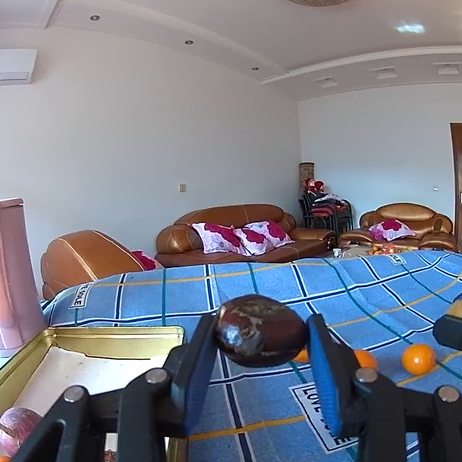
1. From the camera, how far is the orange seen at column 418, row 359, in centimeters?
~24.7 cm
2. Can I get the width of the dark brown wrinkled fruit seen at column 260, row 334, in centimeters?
~3.6 cm
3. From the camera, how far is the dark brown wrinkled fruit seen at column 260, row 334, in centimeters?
~10.3 cm
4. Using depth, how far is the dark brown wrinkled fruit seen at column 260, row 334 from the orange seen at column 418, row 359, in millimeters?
~235 mm
